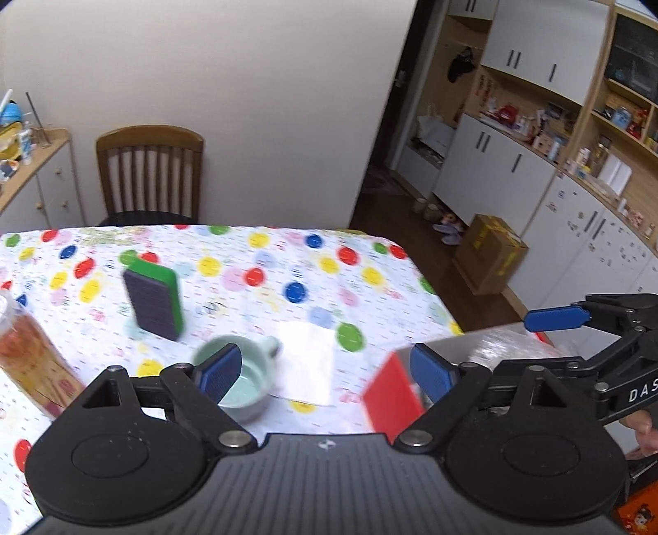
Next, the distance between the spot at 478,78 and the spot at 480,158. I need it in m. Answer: 0.696 meters
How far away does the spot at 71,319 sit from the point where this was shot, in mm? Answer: 334 millimeters
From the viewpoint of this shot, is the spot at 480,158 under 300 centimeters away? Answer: yes
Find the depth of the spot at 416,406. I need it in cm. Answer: 26.4 centimeters
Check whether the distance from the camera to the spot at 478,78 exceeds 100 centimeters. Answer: yes
